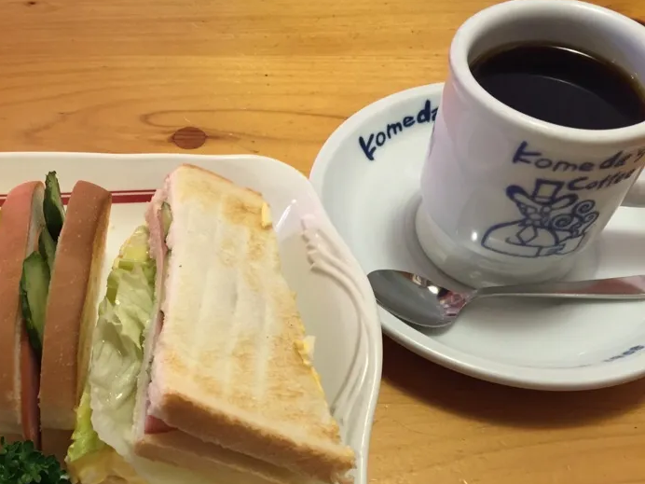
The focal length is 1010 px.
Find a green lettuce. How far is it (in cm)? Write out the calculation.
Pixel: (117, 341)
Edge pixels: (88, 453), (145, 228)
Span in the image = √((145 − 88)² + (453 − 228)²) = 232 px
Real span ≈ 7.8 cm
Distance from the camera = focal length × real span / span in the image = 1010 × 7.8 / 232 = 34.0 cm
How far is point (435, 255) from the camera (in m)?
0.382
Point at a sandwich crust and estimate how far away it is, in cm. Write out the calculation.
Pixel: (8, 326)
Edge pixels: (5, 435), (16, 186)
Span in the image = √((16 − 5)² + (435 − 186)²) = 249 px
Real span ≈ 8.1 cm
Distance from the camera = focal length × real span / span in the image = 1010 × 8.1 / 249 = 32.9 cm
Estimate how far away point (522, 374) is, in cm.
33.6
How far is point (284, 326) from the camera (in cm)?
34.1
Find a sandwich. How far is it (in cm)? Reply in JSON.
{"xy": [206, 366], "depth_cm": 31.8}
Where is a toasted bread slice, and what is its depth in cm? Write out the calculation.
Pixel: (236, 336)
Edge pixels: (183, 168), (278, 464)
Span in the image = √((278 − 183)² + (464 − 168)²) = 311 px
Real span ≈ 10.1 cm
Distance from the camera = focal length × real span / span in the image = 1010 × 10.1 / 311 = 32.8 cm
